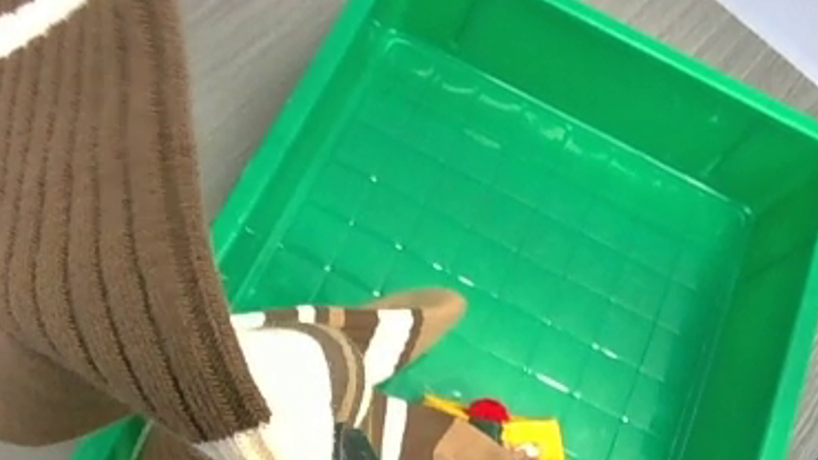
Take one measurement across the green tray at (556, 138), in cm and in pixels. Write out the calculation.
Physical size ≈ 24.5 cm
Edge pixels: (293, 92), (802, 386)
Apparent size = √((802 − 293)² + (386 − 92)²) = 588 px
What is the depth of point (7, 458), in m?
0.354
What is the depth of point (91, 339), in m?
0.106
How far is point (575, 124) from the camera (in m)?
0.456
